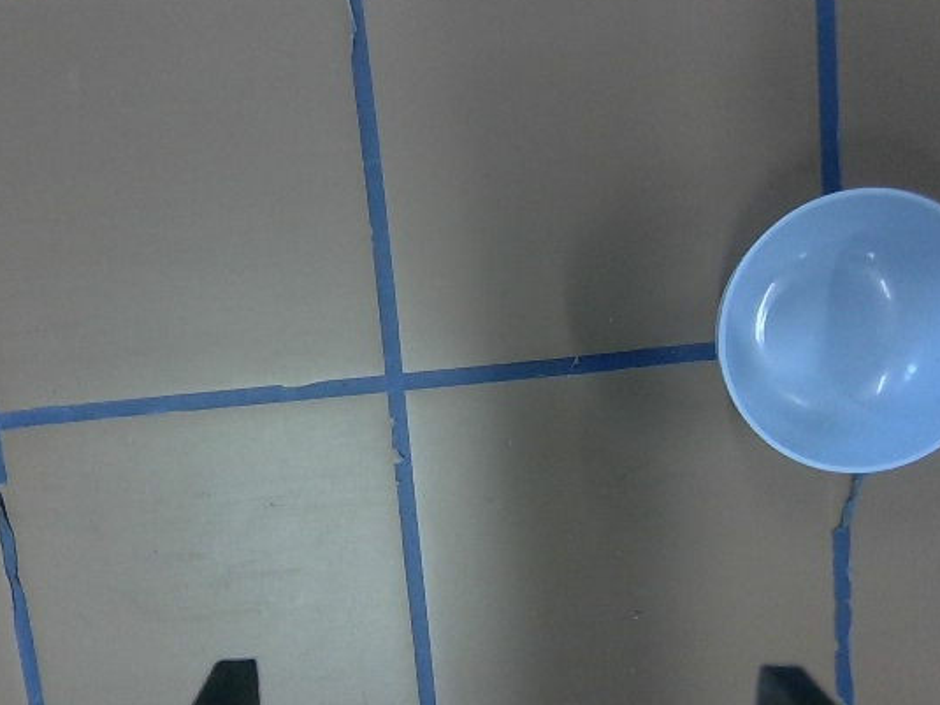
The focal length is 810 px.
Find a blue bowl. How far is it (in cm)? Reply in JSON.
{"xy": [847, 308], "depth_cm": 42.7}
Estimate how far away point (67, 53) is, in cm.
44.7
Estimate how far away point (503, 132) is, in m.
0.438
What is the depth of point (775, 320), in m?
0.433
